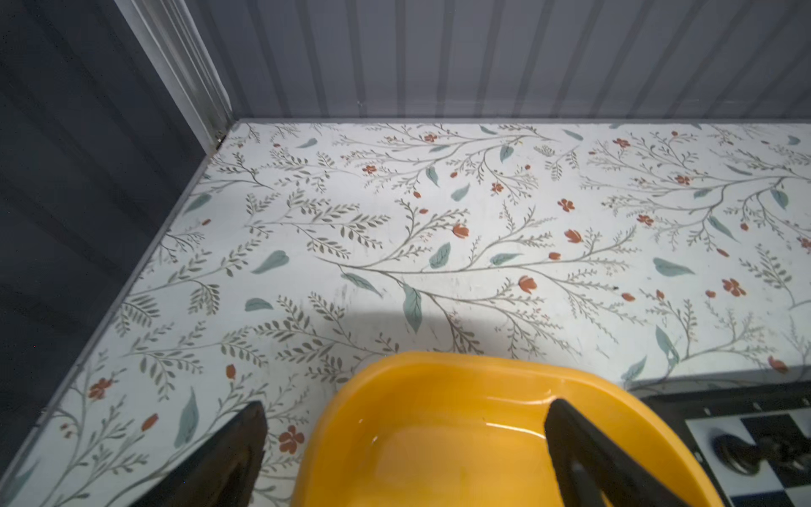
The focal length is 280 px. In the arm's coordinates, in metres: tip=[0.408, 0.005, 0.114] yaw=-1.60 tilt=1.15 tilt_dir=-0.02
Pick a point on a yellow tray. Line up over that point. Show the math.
Yellow tray: pixel (429, 434)
Spot straight below the gripper: (406, 456)
Gap right in the image ≈ 0.014 m
Gap up in the image ≈ 0.011 m
Image right, in the arm's axes = (cos(yaw), sin(yaw)) = (cos(-1.60), sin(-1.60)) = (-0.029, -1.000)
Image up, in the arm's axes = (-sin(yaw), cos(yaw)) = (1.000, -0.029)
Move = gap right × image right + gap up × image up = 0.014 × (-0.029, -1.000) + 0.011 × (1.000, -0.029) = (0.011, -0.014) m
New position = tip + move = (0.408, 0.005) + (0.011, -0.014) = (0.419, -0.009) m
Length of the move = √(0.011² + (-0.014)²) = 0.018 m
Lined up to begin with (within 0.02 m)? 0.018 < 0.02, so yes
